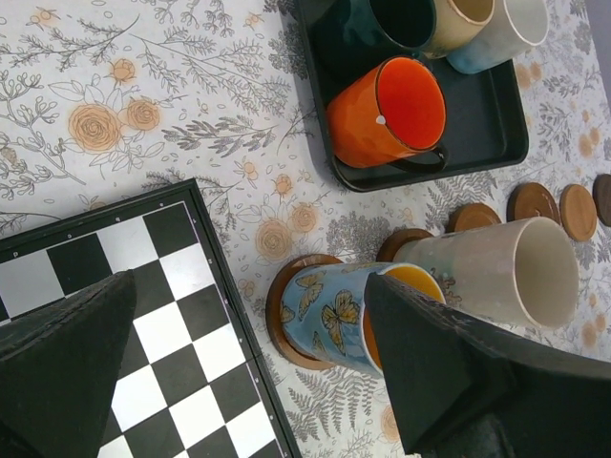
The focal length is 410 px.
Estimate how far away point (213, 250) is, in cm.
33.7
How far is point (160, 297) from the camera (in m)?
0.314
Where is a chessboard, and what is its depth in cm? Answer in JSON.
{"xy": [195, 405], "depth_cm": 31.8}
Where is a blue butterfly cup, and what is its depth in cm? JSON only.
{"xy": [325, 320], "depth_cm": 30.5}
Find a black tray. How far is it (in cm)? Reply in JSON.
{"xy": [484, 140], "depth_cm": 54.7}
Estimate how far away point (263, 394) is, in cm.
34.5
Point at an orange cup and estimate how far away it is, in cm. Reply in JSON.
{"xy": [409, 116], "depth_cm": 40.5}
